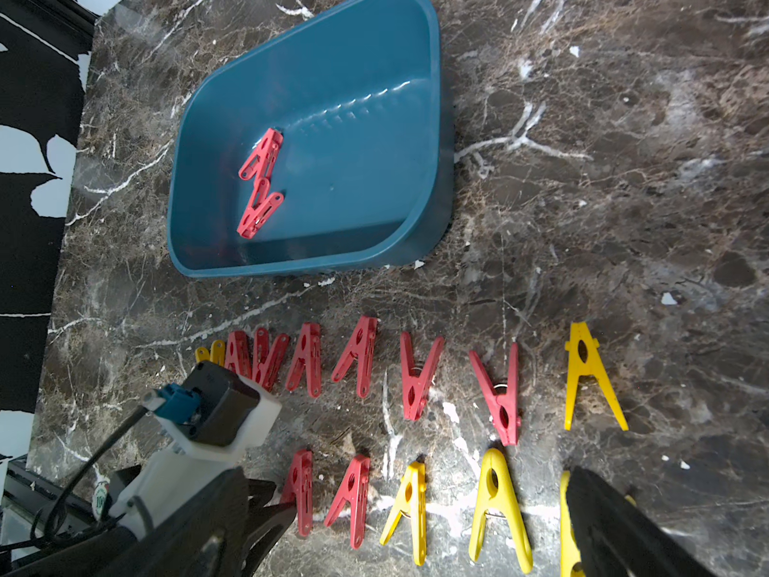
Prompt: Loading items starting from the right side of the image, is the red clothespin @ [360, 349] loaded after or before the pin @ [581, 367]?
Response: after

Prompt: If every pixel's x is replaced by the image width minus x, which side of the pin @ [581, 367] does the red clothespin @ [360, 349] land on, left or right?
Response: right

